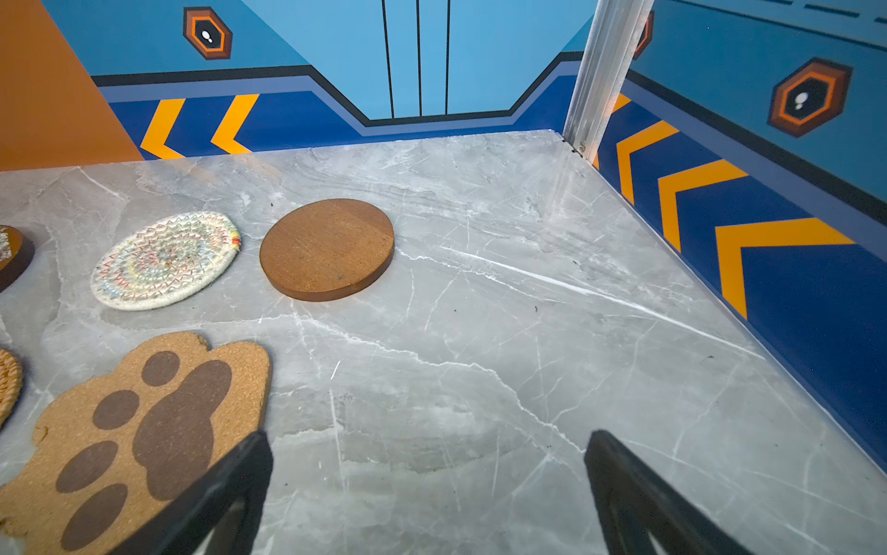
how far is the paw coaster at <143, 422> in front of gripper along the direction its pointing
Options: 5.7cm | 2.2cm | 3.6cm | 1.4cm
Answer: 5.7cm
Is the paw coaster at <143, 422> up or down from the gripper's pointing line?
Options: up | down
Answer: down
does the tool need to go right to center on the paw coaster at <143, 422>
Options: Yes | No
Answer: No
